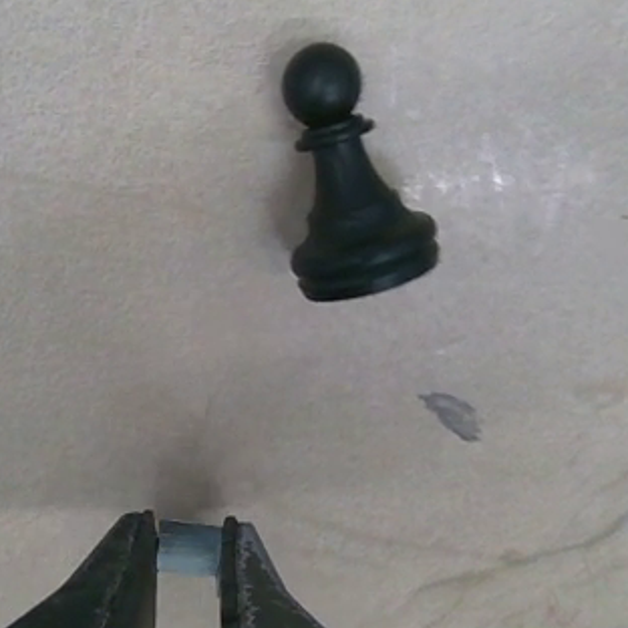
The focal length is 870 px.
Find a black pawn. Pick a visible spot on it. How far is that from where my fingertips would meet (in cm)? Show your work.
Where the fingertips would meet: pixel (188, 534), depth ≈ 14.8 cm
Black pawn: pixel (367, 252), depth ≈ 11.7 cm
Forward = object depth - fingertip depth = 11.7 - 14.8 = -3.1 cm
Right of the fingertips ≈ 2.6 cm
Down from the fingertips ≈ -4.3 cm
Distance = √(forward² + right² + down²) = √((-3.1)² + 2.6² + (-4.3)²) = 5.9 cm
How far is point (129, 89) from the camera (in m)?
0.12
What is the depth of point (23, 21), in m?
0.11
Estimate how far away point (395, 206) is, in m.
0.12
